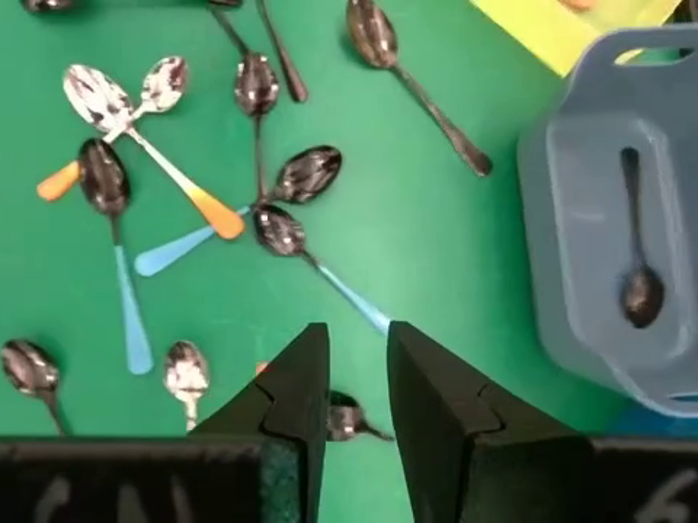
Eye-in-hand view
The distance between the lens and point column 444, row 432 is 7.0 cm.
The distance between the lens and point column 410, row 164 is 45.1 cm.
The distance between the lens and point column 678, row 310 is 47.2 cm.
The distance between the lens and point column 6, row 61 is 39.8 cm.
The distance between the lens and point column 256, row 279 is 41.4 cm.
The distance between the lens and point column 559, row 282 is 39.7 cm.
